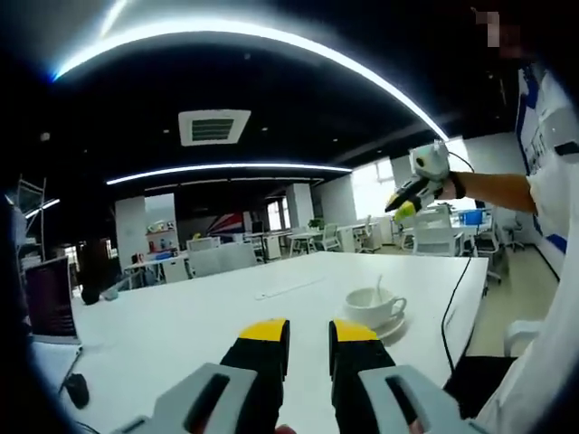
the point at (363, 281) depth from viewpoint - 0.63 meters
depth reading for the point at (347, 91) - 2.01 meters
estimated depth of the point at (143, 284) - 3.12 meters
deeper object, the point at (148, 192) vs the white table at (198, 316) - The point at (148, 192)
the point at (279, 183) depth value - 5.69 meters
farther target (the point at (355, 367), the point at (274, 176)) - The point at (274, 176)
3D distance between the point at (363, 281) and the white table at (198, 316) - 0.56 meters
